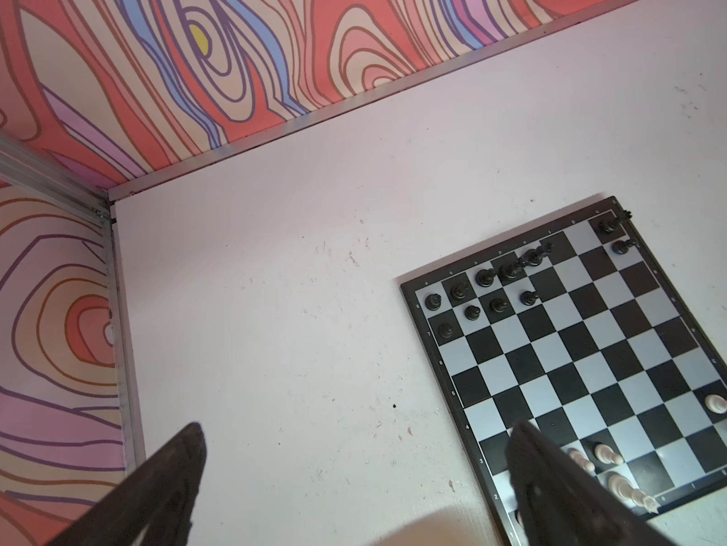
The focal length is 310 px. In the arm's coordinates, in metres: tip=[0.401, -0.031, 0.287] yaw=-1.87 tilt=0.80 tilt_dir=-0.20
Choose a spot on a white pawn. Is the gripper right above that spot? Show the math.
White pawn: pixel (604, 452)
Going straight down, the gripper lands at: (373, 395)
Error right in the image ≈ 0.226 m
Error up in the image ≈ -0.048 m
Image right, in the arm's axes = (cos(yaw), sin(yaw)) = (cos(-1.87), sin(-1.87)) = (-0.295, -0.956)
Image up, in the arm's axes = (-sin(yaw), cos(yaw)) = (0.956, -0.295)
Move = error right × image right + error up × image up = 0.226 × (-0.295, -0.956) + (-0.048) × (0.956, -0.295) = (-0.113, -0.202) m
New position = tip + move = (0.401, -0.031) + (-0.113, -0.202) = (0.288, -0.233) m
Distance to move = √((-0.113)² + (-0.202)²) = 0.231 m
Lined up (within 0.02 m)? 0.231 ≥ 0.02, so no
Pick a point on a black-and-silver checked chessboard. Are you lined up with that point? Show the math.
Black-and-silver checked chessboard: pixel (601, 362)
Going straight down, the gripper lands at: (373, 395)
Error right in the image ≈ 0.245 m
Error up in the image ≈ 0.031 m
Image right, in the arm's axes = (cos(yaw), sin(yaw)) = (cos(-1.87), sin(-1.87)) = (-0.295, -0.956)
Image up, in the arm's axes = (-sin(yaw), cos(yaw)) = (0.956, -0.295)
Move = error right × image right + error up × image up = 0.245 × (-0.295, -0.956) + 0.031 × (0.956, -0.295) = (-0.043, -0.243) m
New position = tip + move = (0.401, -0.031) + (-0.043, -0.243) = (0.358, -0.274) m
Distance to move = √((-0.043)² + (-0.243)²) = 0.247 m
Lined up (within 0.02 m)? 0.247 ≥ 0.02, so no
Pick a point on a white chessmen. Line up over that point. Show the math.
White chessmen: pixel (616, 480)
Going straight down, the gripper lands at: (373, 395)
Error right in the image ≈ 0.233 m
Error up in the image ≈ -0.071 m
Image right, in the arm's axes = (cos(yaw), sin(yaw)) = (cos(-1.87), sin(-1.87)) = (-0.295, -0.956)
Image up, in the arm's axes = (-sin(yaw), cos(yaw)) = (0.956, -0.295)
Move = error right × image right + error up × image up = 0.233 × (-0.295, -0.956) + (-0.071) × (0.956, -0.295) = (-0.137, -0.202) m
New position = tip + move = (0.401, -0.031) + (-0.137, -0.202) = (0.264, -0.233) m
Distance to move = √((-0.137)² + (-0.202)²) = 0.244 m
Already lined up (within 0.02 m)? 0.244 ≥ 0.02, so no
